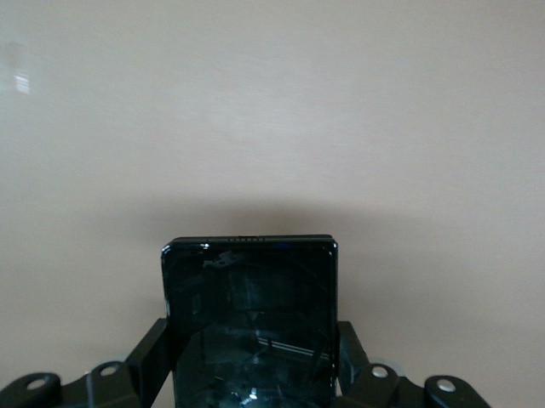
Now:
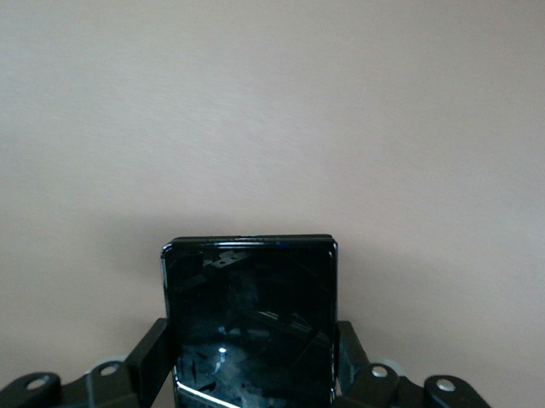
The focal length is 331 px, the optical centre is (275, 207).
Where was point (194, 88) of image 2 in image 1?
[529, 157]
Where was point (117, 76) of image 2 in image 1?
[460, 156]
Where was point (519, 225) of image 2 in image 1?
out of view
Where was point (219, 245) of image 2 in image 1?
moved
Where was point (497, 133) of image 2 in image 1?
out of view
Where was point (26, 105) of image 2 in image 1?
[382, 194]
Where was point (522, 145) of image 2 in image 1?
out of view
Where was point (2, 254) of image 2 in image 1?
[370, 322]
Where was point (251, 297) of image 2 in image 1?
moved
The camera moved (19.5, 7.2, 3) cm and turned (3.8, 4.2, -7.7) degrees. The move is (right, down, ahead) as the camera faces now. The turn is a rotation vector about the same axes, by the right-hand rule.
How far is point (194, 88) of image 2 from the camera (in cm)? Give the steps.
In image 1: (529, 157)
Lens distortion: small
Corrected for the turn = (529, 157) rotated by (-3.8, -4.2, 7.7) degrees = (494, 212)
Disparity in x = 494 - 194 = 300 px
Pixels from centre = 494 - 275 = 219 px
Depth = (focal length * move right - pixels from centre * move ahead) / disparity = (331 * 19.5 - 219 * 3) / 300 = (6454.5 - 657) / 300 = 5797.5 / 300 = 19.3 cm
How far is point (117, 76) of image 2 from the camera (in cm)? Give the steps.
In image 1: (460, 156)
Lens distortion: small
Corrected for the turn = (460, 156) rotated by (-3.8, -4.2, 7.7) degrees = (432, 202)
Disparity in x = 432 - 117 = 315 px
Pixels from centre = 432 - 275 = 157 px
Depth = (focal length * move right - pixels from centre * move ahead) / disparity = (331 * 19.5 - 157 * 3) / 315 = (6454.5 - 471) / 315 = 5983.5 / 315 = 19.0 cm
